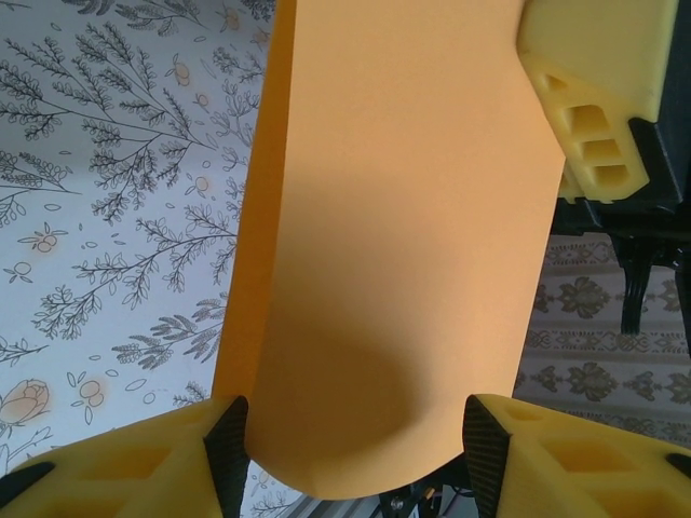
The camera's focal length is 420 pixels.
the bowed paper at x=395, y=269 from gripper fingertips	0.03 m.
